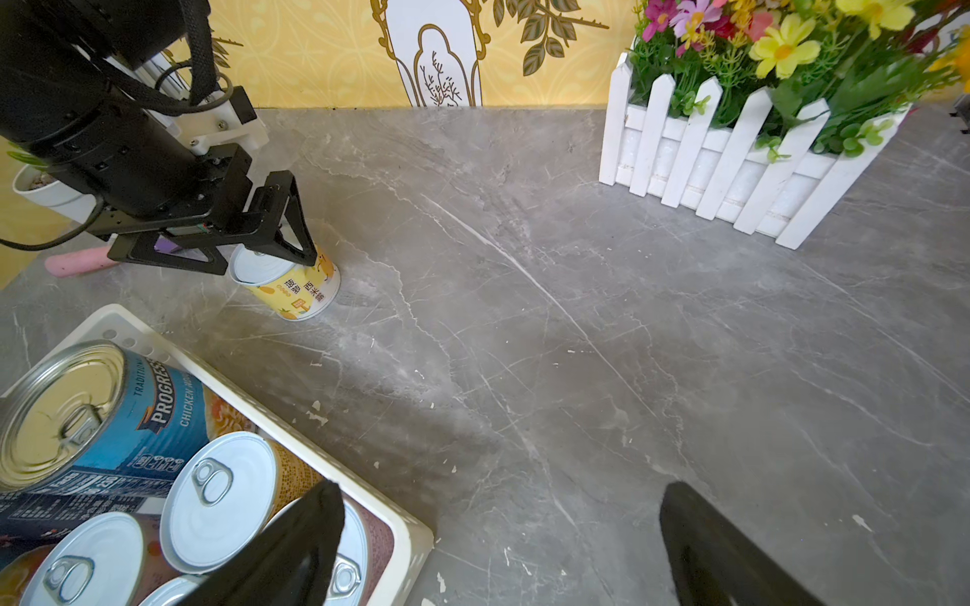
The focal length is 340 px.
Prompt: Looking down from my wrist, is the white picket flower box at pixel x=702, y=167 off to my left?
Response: No

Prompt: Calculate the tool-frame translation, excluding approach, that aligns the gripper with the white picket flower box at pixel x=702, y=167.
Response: 19.2 cm to the right, 5.3 cm up

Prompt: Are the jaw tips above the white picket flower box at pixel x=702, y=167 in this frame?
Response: No

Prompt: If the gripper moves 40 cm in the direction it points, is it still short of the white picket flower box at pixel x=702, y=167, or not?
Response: No

